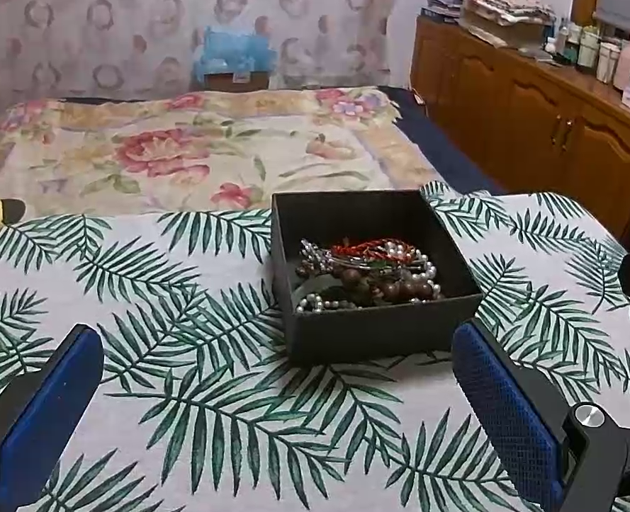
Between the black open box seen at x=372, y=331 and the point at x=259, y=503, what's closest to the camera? the point at x=259, y=503
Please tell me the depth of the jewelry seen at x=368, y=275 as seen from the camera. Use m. 0.311 m
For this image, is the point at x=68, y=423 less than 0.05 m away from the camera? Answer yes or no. no
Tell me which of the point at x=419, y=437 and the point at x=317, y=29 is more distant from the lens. the point at x=317, y=29
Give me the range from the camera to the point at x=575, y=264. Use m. 0.393 m
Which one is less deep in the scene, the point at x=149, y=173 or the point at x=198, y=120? the point at x=149, y=173
